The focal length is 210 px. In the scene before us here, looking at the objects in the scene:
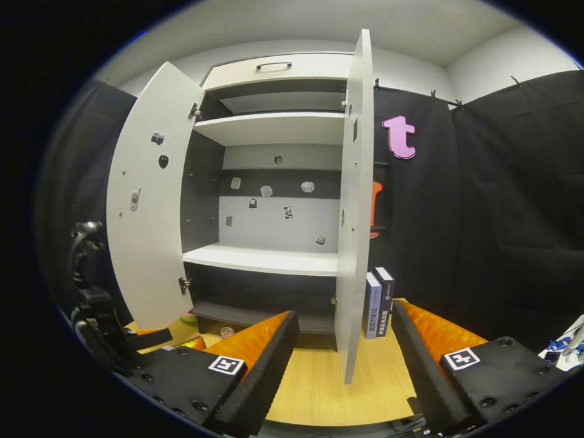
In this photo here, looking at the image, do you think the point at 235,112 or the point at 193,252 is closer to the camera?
the point at 193,252

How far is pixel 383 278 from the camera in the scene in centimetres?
59.7

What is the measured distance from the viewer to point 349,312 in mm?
260

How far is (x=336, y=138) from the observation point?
0.665 meters

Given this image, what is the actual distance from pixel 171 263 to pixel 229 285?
0.354m

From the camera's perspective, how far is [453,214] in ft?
2.703

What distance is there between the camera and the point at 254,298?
0.704 meters

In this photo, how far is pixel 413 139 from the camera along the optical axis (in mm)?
865

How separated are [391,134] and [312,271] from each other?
0.875 m

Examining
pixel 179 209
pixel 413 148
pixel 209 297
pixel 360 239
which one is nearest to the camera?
pixel 360 239

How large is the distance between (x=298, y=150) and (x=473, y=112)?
105.2 cm

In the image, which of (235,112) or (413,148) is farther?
(413,148)

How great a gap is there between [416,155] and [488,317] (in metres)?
1.069

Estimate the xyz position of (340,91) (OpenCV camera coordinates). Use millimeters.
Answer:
(129, -470, 535)

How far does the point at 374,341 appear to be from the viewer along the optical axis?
1.897 ft

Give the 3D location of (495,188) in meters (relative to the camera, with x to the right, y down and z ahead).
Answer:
(0.949, -0.176, 0.613)

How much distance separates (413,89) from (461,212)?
108.5cm

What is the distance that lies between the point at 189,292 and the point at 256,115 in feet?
2.041

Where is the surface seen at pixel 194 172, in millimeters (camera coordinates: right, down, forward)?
(-323, -166, 598)

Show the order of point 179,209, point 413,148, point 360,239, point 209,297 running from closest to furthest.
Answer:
point 360,239 < point 179,209 < point 209,297 < point 413,148

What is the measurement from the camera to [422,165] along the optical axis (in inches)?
33.89

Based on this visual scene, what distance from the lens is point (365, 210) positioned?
230mm

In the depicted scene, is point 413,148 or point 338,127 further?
point 413,148
